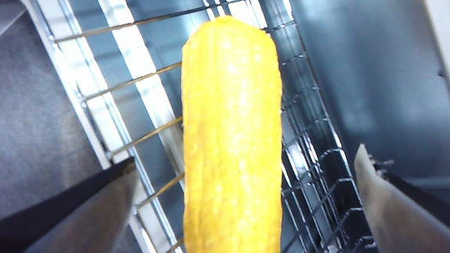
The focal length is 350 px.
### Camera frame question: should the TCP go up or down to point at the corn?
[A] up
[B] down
[A]

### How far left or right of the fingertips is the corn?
Left 0.6 cm

